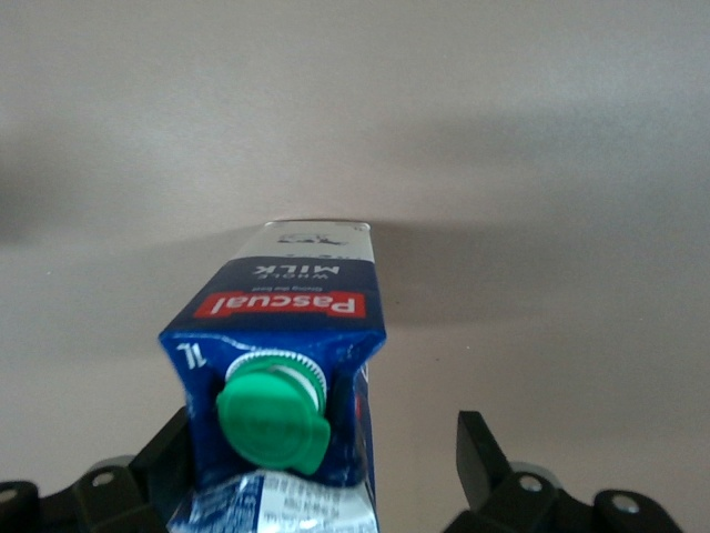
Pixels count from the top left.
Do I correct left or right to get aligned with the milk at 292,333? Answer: left
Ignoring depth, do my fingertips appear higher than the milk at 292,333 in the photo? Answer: no
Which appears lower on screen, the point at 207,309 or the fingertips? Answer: the fingertips
